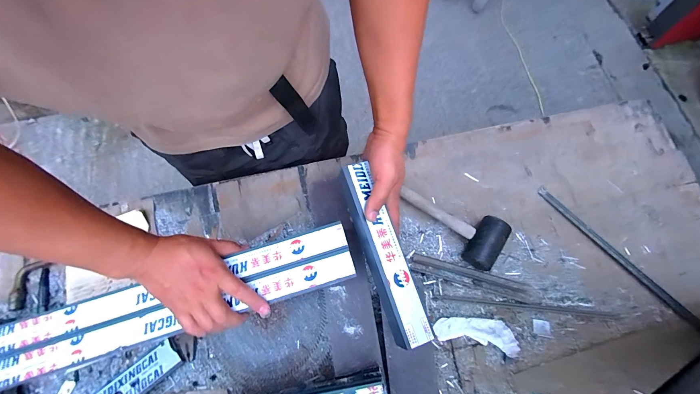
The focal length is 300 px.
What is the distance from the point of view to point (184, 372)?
0.576 meters

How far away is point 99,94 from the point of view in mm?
274

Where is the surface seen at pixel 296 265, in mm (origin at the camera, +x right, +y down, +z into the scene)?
(-83, 104, 456)

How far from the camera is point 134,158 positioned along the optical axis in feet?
4.763

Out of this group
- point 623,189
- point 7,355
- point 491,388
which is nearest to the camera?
point 7,355

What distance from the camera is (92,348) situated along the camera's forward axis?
16.92 inches

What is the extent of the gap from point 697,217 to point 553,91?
1096 mm

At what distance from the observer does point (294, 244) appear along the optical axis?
0.466 meters

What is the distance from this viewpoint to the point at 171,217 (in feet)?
2.111

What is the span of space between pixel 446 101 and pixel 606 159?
3.069 feet

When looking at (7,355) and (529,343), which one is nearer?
(7,355)

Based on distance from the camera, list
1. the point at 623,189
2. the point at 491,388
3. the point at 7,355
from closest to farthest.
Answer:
the point at 7,355, the point at 491,388, the point at 623,189

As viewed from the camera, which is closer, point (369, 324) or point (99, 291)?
point (369, 324)

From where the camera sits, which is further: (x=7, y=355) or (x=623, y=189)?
(x=623, y=189)

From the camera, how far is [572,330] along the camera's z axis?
565 mm

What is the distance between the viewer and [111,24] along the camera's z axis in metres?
0.225

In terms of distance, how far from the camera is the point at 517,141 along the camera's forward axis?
0.663 metres

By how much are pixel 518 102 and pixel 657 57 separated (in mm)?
658

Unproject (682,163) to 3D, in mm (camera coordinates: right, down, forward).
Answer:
(706, -72, 627)

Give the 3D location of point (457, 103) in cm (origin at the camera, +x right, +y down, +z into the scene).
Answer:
(53.2, -46.2, 146.4)

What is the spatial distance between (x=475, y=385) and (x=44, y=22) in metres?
0.729

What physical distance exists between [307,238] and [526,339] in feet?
1.522

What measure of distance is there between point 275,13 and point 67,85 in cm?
18.9
